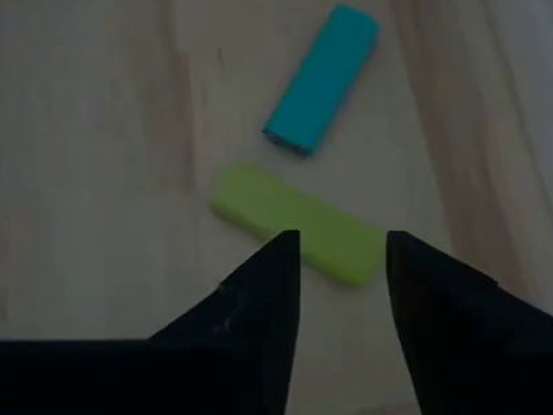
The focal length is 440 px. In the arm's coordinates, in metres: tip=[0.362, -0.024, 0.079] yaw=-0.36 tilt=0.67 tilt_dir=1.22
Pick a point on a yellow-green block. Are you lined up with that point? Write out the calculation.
Yellow-green block: pixel (334, 238)
Where the gripper would land if lowered vertically: (328, 275)
Offset right in the picture ≈ 0.003 m
Offset up in the picture ≈ 0.015 m
Picture right, in the arm's axes = (cos(yaw), sin(yaw)) = (cos(-0.36), sin(-0.36)) = (0.936, -0.352)
Picture up, in the arm's axes = (-sin(yaw), cos(yaw)) = (0.352, 0.936)
Move = offset right × picture right + offset up × picture up = 0.003 × (0.936, -0.352) + 0.015 × (0.352, 0.936) = (0.008, 0.013) m
Target = tip + move = (0.362, -0.024) + (0.008, 0.013) = (0.370, -0.011) m
Distance to move = √(0.008² + 0.013²) = 0.015 m
Lined up (within 0.02 m)? 0.015 < 0.02, so yes
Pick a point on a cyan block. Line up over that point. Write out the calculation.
Cyan block: pixel (323, 98)
Where the gripper would land if lowered vertically: (328, 275)
Offset right in the picture ≈ -0.001 m
Offset up in the picture ≈ 0.079 m
Picture right, in the arm's axes = (cos(yaw), sin(yaw)) = (cos(-0.36), sin(-0.36)) = (0.936, -0.352)
Picture up, in the arm's axes = (-sin(yaw), cos(yaw)) = (0.352, 0.936)
Move = offset right × picture right + offset up × picture up = -0.001 × (0.936, -0.352) + 0.079 × (0.352, 0.936) = (0.027, 0.074) m
Target = tip + move = (0.362, -0.024) + (0.027, 0.074) = (0.389, 0.050) m
Distance to move = √(0.027² + 0.074²) = 0.079 m
Lined up already (within 0.02 m)? 0.079 ≥ 0.02, so no
